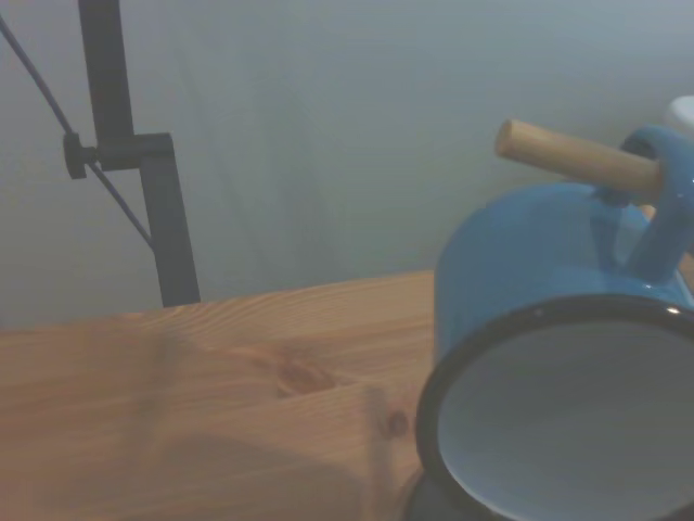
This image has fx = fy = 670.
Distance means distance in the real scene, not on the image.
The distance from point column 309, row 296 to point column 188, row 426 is 0.126 metres.
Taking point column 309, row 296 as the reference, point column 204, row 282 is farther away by 0.340 metres.
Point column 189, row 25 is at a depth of 0.583 metres.
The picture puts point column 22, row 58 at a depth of 0.432 metres.
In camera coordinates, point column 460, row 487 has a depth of 0.203 metres.
